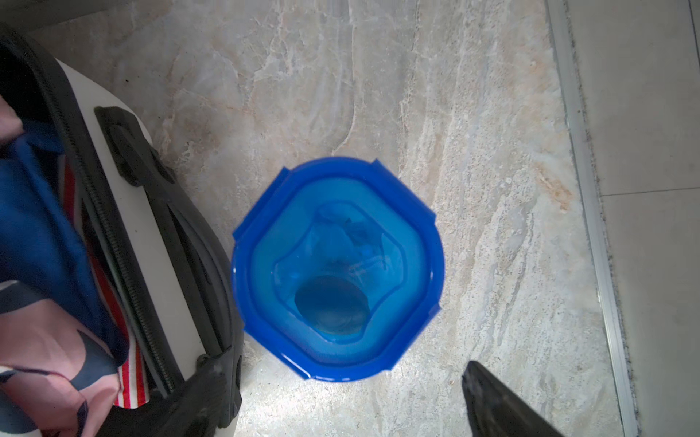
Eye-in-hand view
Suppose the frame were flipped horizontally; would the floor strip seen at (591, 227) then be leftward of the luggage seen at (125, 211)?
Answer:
Yes.
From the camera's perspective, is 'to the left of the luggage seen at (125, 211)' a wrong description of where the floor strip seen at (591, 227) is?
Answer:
Yes.
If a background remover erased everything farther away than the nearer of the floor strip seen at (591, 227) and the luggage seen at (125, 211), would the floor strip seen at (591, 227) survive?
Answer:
No.
